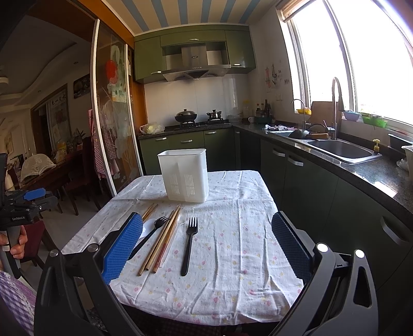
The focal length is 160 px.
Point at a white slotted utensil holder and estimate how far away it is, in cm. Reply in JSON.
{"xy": [184, 175], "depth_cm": 46.8}
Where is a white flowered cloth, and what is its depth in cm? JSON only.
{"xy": [232, 245], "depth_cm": 31.3}
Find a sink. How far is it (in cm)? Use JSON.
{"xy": [341, 149], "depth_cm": 74.1}
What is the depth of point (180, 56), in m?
2.093
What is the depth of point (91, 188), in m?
1.646
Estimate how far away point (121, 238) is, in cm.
8.0
